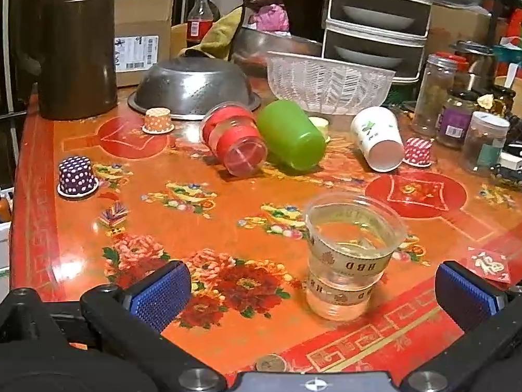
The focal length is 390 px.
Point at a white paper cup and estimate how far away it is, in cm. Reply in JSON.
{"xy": [378, 137], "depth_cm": 51.3}
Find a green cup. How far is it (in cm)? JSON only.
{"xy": [291, 135], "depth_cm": 47.7}
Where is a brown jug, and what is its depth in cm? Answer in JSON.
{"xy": [68, 41], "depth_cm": 52.0}
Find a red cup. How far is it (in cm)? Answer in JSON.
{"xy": [233, 138], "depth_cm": 43.8}
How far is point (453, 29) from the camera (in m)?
1.101
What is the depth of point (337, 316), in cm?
28.5
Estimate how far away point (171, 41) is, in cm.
82.2
